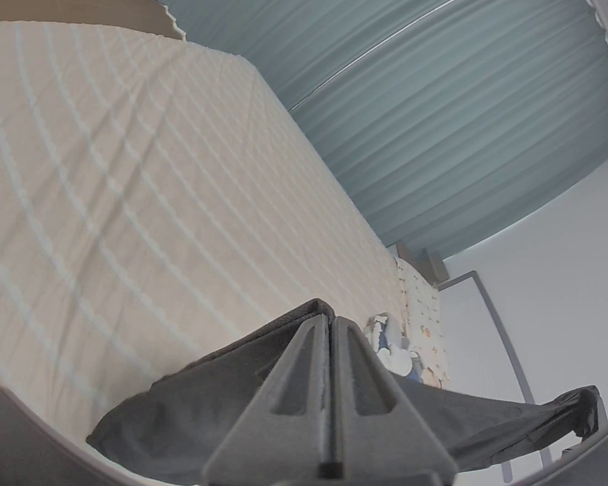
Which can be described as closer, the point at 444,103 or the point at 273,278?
the point at 273,278

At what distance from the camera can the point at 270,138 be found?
91.1cm

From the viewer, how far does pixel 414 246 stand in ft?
6.094

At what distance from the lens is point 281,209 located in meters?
0.759

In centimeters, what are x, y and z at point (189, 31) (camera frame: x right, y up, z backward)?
(-96.9, 160.1, -133.6)

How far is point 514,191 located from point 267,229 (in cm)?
187.0

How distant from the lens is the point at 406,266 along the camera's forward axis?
1.486 metres

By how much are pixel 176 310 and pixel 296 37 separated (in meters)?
1.695

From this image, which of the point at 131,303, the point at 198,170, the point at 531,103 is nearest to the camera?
the point at 131,303

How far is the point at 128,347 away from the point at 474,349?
4.922 ft

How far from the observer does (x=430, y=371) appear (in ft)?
3.667

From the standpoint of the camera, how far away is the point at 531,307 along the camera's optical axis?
999mm

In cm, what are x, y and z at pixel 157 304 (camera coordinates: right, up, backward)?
(-23.0, -10.2, -35.0)

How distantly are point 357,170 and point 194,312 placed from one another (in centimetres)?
149.7

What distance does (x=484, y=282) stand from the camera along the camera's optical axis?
1378 mm

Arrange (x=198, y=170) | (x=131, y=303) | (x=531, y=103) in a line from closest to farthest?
(x=131, y=303) < (x=198, y=170) < (x=531, y=103)

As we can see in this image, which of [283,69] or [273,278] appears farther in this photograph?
[283,69]

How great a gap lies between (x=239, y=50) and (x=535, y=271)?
252.9cm

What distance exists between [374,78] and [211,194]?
4.447 ft

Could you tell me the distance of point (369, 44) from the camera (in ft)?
3.743

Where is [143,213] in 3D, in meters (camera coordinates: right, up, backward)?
(-0.287, 0.042, -0.383)

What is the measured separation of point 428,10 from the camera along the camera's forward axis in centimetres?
90.6

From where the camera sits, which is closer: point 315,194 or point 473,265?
point 315,194
